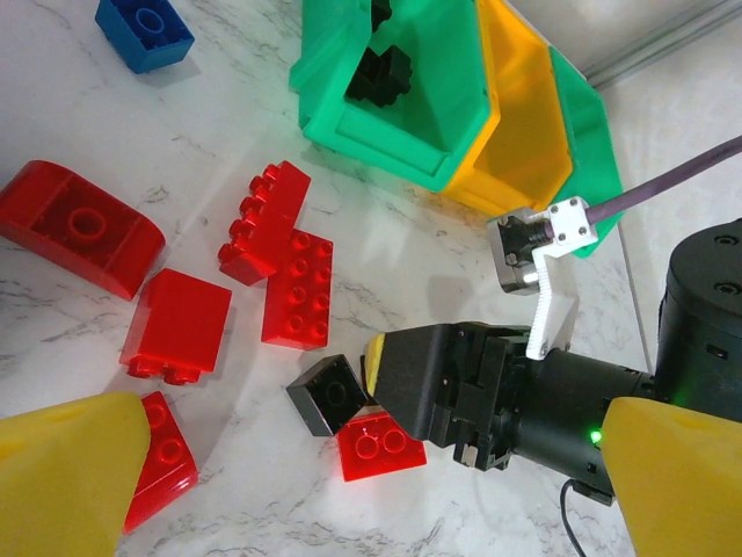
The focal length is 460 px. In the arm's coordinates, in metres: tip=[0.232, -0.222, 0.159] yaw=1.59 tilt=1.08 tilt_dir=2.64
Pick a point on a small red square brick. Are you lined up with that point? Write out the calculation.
Small red square brick: at (377, 445)
Spot straight below the gripper: (162, 429)
Gap right in the image ≈ 0.118 m
Gap up in the image ≈ -0.004 m
Image right, in the arm's axes = (cos(yaw), sin(yaw)) = (cos(1.59), sin(1.59)) = (-0.019, 1.000)
Image up, in the arm's axes = (-sin(yaw), cos(yaw)) = (-1.000, -0.019)
Move = gap right × image right + gap up × image up = 0.118 × (-0.019, 1.000) + (-0.004) × (-1.000, -0.019) = (0.002, 0.118) m
Target = tip + move = (0.232, -0.222) + (0.002, 0.118) = (0.234, -0.104) m
Length of the move = √(0.002² + 0.118²) = 0.118 m
Lined up (within 0.02 m)? 0.118 ≥ 0.02, so no
